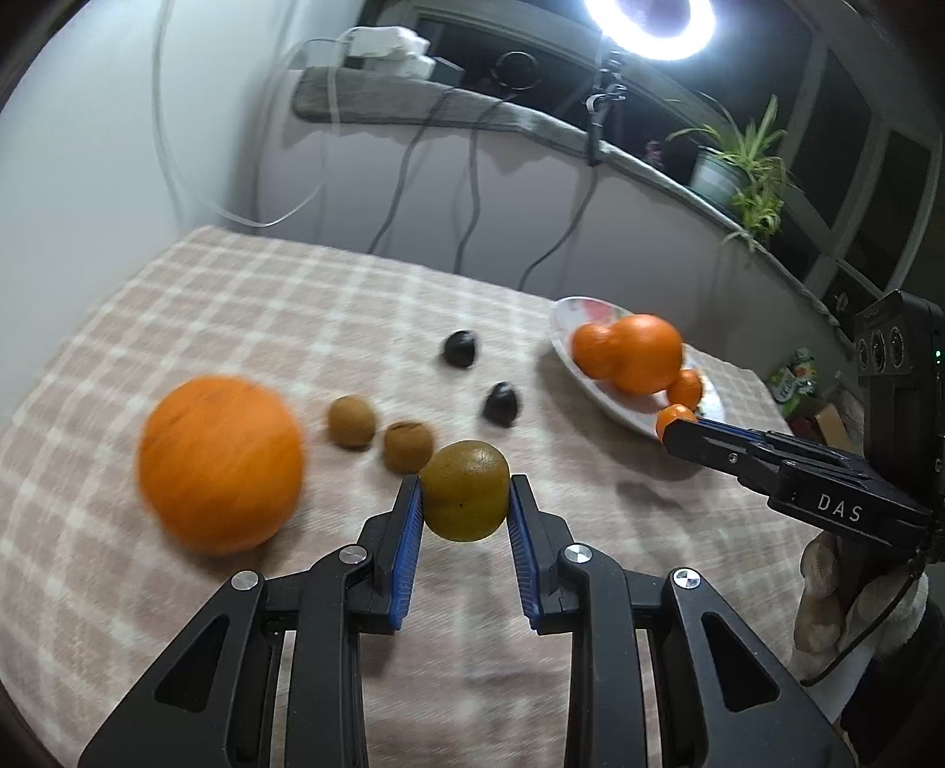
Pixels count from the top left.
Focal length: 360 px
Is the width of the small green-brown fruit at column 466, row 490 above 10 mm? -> yes
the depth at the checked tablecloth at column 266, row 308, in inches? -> 9.1 in
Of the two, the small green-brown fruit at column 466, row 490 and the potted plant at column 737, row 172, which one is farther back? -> the potted plant
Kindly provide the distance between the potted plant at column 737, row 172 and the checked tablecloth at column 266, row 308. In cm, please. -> 74.7 cm
